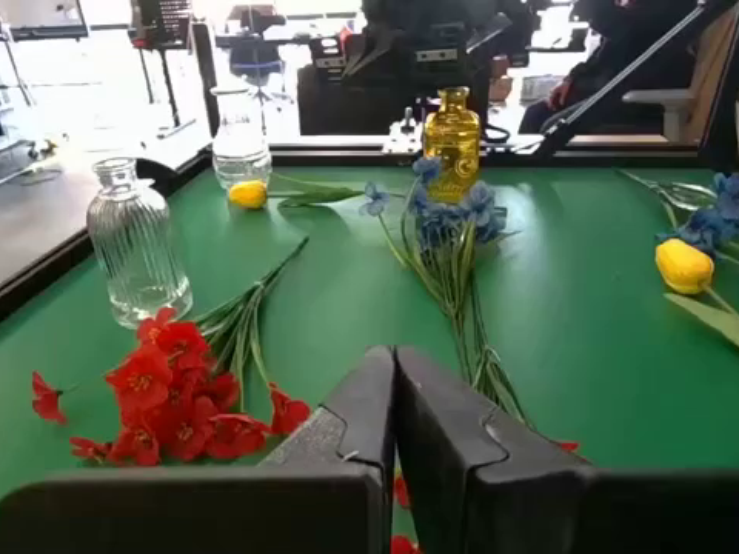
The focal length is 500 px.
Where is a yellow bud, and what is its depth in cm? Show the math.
Pixel: (684, 263)
Edge pixels: (672, 287), (693, 246)
Span in the image = √((693 − 672)² + (287 − 246)²) = 46 px
Physical span ≈ 3.7 cm
Distance from the camera = focal length × physical span ÷ span in the image = 500 × 3.7 ÷ 46 = 40.2 cm
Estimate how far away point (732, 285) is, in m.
0.40
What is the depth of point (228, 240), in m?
0.54
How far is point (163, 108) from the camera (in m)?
4.64
